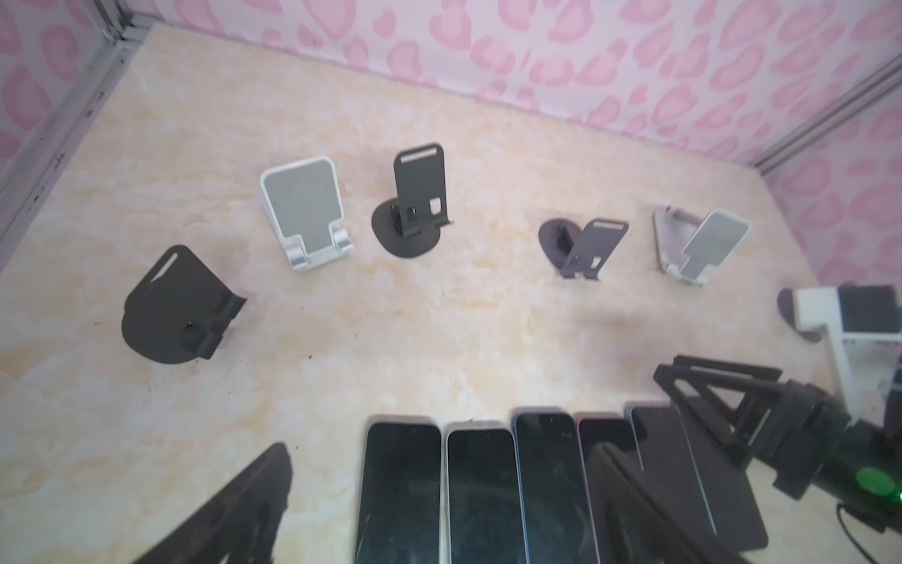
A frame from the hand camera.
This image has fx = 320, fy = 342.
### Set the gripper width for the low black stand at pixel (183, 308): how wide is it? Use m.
0.080m

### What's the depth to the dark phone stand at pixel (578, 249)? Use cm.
39.3cm

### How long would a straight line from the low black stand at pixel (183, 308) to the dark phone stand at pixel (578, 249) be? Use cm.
40.5cm

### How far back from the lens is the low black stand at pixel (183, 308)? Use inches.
9.7in

